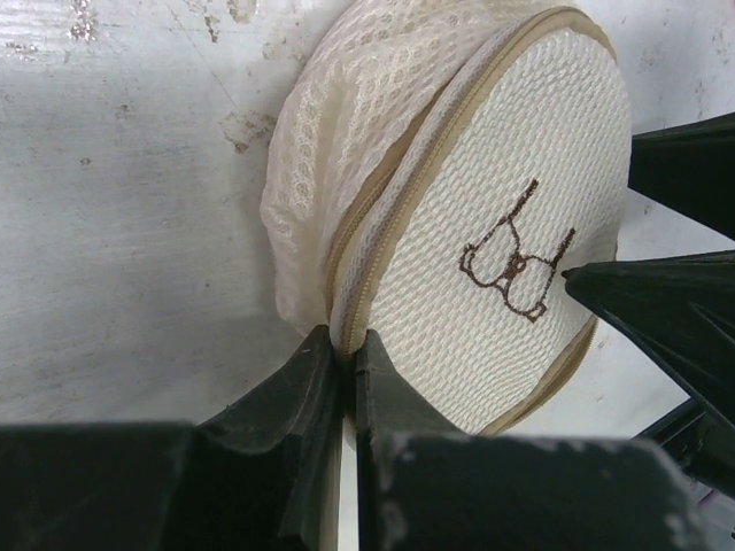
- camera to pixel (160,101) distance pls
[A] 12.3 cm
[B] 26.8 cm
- [A] 12.3 cm
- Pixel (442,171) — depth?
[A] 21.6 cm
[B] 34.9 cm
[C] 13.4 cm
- [C] 13.4 cm
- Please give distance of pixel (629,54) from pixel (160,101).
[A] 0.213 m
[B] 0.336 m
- [A] 0.213 m
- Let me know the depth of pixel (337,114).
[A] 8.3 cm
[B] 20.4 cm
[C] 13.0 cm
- [C] 13.0 cm
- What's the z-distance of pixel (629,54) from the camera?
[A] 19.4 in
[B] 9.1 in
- [B] 9.1 in
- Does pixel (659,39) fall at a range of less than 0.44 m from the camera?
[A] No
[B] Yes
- [B] Yes
